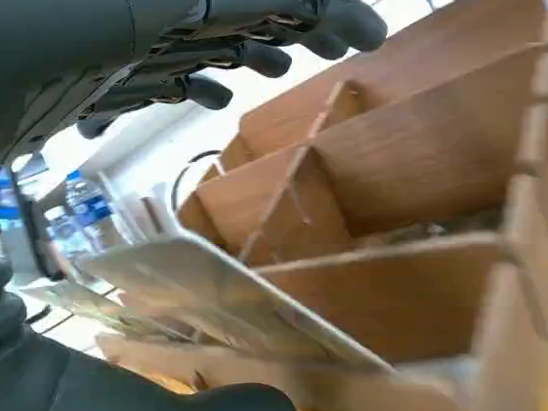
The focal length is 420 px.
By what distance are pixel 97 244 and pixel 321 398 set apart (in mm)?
813

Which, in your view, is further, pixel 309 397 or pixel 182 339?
pixel 182 339

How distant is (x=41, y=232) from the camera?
1156 mm

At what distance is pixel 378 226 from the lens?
194 millimetres

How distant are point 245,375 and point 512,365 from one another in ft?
0.244

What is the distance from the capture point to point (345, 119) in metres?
0.207

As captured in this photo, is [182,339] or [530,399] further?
[182,339]

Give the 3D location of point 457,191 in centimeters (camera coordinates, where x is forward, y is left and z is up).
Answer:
(16.5, -7.3, 0.5)

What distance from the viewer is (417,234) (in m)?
0.176

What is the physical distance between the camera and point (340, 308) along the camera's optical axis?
130 millimetres

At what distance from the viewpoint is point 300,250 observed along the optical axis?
0.180m

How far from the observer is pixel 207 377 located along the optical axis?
14.3 cm

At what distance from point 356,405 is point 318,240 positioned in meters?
0.099

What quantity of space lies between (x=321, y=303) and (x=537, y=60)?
0.102m

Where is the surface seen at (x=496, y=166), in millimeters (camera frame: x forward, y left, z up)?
(152, -82, 14)

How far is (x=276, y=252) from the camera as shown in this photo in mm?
171

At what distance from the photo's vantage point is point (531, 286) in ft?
0.287

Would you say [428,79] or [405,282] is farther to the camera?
[428,79]

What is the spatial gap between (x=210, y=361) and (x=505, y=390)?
0.089 m

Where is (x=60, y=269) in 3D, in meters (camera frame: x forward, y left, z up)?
(1.205, 0.602, -0.183)

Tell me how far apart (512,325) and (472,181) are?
0.091 metres
